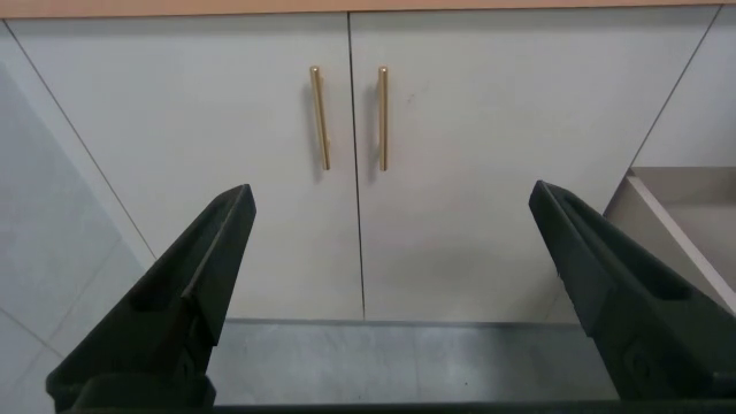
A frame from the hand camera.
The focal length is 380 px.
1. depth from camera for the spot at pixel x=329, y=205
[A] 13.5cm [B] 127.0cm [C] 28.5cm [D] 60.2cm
D
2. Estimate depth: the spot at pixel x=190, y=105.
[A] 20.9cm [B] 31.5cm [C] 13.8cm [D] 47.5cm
D
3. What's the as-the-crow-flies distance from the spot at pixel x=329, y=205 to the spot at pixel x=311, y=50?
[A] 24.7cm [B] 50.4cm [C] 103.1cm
A
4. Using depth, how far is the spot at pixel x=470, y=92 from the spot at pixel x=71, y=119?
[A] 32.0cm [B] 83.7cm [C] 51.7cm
C
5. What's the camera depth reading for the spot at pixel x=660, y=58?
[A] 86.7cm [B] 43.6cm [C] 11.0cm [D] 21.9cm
B
